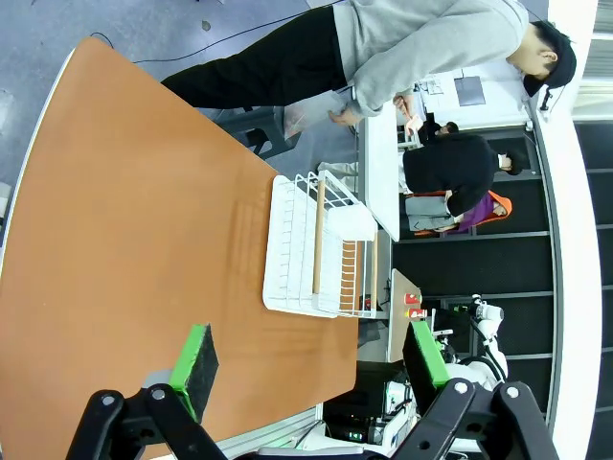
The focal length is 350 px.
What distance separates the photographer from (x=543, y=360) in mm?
3863

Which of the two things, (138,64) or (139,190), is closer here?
(139,190)

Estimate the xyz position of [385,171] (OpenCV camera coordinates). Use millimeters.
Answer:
(383, -310, 1627)

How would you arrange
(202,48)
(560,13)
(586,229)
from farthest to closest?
(586,229), (560,13), (202,48)

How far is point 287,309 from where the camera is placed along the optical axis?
2.601 ft

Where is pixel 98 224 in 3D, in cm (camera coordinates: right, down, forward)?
(-27.3, -1.4, 40.1)

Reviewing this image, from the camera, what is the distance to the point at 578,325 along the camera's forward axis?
3574 mm

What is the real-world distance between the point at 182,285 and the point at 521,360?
5043mm

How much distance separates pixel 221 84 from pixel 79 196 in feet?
2.633

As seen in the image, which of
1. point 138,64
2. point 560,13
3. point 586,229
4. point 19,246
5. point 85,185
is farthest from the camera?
point 586,229

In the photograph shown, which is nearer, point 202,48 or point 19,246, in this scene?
point 19,246

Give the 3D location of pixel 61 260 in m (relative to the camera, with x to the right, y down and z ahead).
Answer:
(-0.297, 0.030, 0.349)

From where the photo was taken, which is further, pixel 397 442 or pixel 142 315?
pixel 397 442

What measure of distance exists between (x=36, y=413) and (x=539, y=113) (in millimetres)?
6190

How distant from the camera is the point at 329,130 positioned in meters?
3.240

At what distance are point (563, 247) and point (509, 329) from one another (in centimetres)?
140.0

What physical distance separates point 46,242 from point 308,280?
0.664 meters

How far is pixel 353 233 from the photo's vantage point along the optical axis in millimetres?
998

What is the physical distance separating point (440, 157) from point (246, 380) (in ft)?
7.513

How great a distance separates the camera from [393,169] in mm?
1763

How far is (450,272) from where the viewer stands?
15.784ft

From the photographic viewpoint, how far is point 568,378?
11.296ft

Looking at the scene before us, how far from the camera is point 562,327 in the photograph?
3.690 meters
